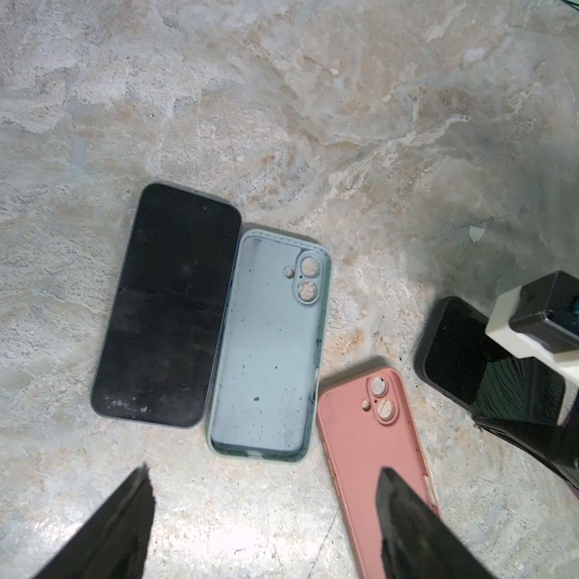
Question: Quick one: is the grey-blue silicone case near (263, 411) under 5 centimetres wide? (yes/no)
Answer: no

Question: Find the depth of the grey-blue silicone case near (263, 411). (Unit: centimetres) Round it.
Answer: 23 centimetres

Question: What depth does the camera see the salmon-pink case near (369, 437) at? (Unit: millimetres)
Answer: 250 millimetres

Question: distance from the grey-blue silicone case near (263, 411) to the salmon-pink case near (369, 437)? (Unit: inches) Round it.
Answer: 3 inches

